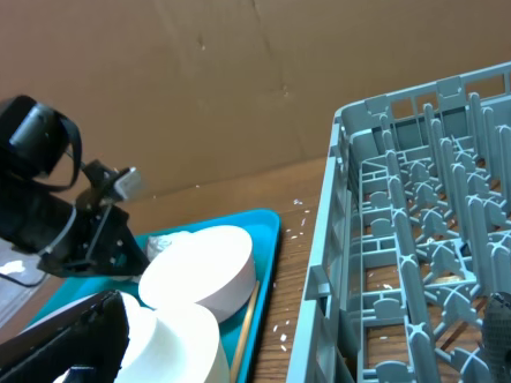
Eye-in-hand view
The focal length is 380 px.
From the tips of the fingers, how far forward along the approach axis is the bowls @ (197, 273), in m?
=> Around 0.218 metres to go.
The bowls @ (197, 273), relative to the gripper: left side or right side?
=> Hmm, left.
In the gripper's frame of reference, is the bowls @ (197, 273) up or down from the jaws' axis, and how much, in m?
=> It's 0.168 metres down in the gripper's frame.
